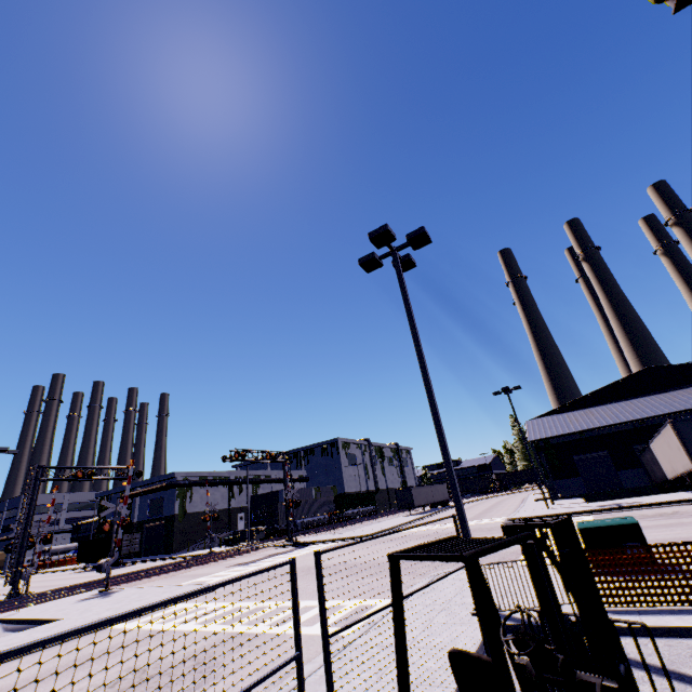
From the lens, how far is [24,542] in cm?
2528

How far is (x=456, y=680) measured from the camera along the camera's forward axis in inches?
104

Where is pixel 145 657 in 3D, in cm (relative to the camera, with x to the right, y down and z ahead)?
(-513, 797, 884)

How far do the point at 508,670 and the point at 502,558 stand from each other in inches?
559

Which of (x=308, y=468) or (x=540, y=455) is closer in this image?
(x=540, y=455)

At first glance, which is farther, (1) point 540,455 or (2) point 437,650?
(1) point 540,455

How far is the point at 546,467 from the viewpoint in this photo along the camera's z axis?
35500 mm

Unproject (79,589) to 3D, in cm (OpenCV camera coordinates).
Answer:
(-1749, 1600, 2270)

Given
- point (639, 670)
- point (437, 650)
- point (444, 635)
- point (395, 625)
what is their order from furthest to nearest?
point (444, 635) > point (437, 650) > point (639, 670) > point (395, 625)

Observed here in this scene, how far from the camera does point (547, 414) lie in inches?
1455

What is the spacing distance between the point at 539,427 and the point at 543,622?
35462mm

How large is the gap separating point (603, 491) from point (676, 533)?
2382 centimetres

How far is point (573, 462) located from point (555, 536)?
38.6 meters

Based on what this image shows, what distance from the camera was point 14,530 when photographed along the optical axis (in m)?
73.5

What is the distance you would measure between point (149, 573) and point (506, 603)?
94.5ft

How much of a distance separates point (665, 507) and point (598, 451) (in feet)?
49.3

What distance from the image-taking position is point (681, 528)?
14.0 meters

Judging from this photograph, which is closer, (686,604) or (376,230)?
(686,604)

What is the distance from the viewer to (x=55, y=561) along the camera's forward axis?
62.1m

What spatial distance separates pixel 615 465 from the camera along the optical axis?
32875 millimetres

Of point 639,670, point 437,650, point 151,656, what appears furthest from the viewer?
point 151,656

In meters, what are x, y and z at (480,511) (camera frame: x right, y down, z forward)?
(14.93, 18.41, 38.38)

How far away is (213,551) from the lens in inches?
1497
